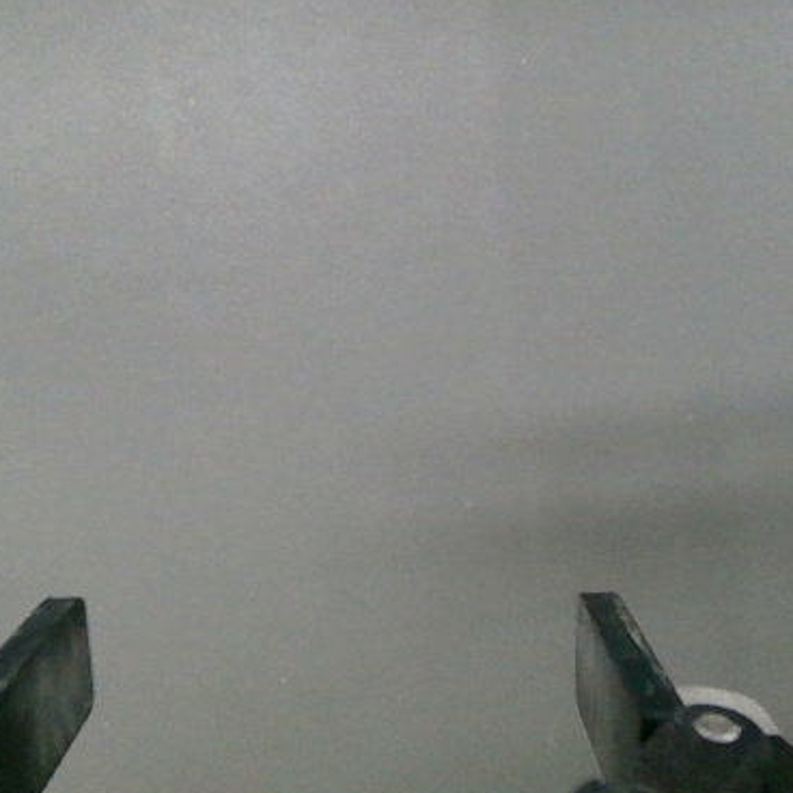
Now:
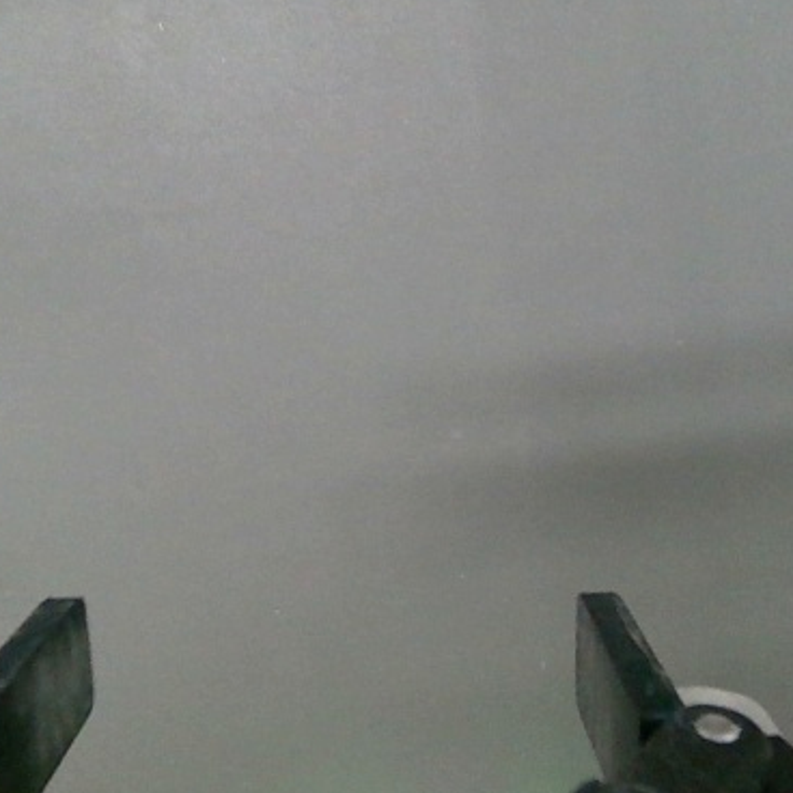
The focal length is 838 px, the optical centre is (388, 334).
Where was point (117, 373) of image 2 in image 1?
[134, 435]
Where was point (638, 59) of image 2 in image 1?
[650, 144]
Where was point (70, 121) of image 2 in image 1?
[99, 189]
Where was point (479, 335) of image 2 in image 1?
[492, 405]
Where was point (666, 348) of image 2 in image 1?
[676, 422]
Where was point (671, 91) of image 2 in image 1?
[681, 175]
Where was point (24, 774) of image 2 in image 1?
on the gripper
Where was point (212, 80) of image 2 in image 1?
[239, 154]
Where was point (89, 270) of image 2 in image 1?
[111, 333]
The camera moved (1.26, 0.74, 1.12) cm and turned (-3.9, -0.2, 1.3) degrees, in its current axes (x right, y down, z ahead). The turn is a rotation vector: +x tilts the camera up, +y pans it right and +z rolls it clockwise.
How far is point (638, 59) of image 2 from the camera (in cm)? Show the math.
In image 1: (650, 144)
Lens distortion: small
Corrected for the turn = (650, 144) rotated by (3.9, 0.2, -1.3) degrees = (653, 77)
Parallax in y = 77 − 59 = 18 px
Pixels from centre = 77 − 334 = -257 px
Depth = (focal length × move down − pixels from centre × move ahead) / parallax = (838 × 0.74 − (-257) × 1.12) / 18 = (620.12 − (-287.84)) / 18 = 907.96 / 18 = 50.4 cm
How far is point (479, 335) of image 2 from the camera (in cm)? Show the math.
In image 1: (492, 405)
Lens distortion: small
Corrected for the turn = (492, 405) rotated by (3.9, 0.2, -1.3) degrees = (496, 345)
Parallax in x = 496 − 479 = 17 px
Pixels from centre = 496 − 388 = 108 px
Depth = (focal length × move right − pixels from centre × move ahead) / parallax = (838 × 1.26 − 108 × 1.12) / 17 = (1055.88 − 120.96) / 17 = 934.92 / 17 = 55.0 cm
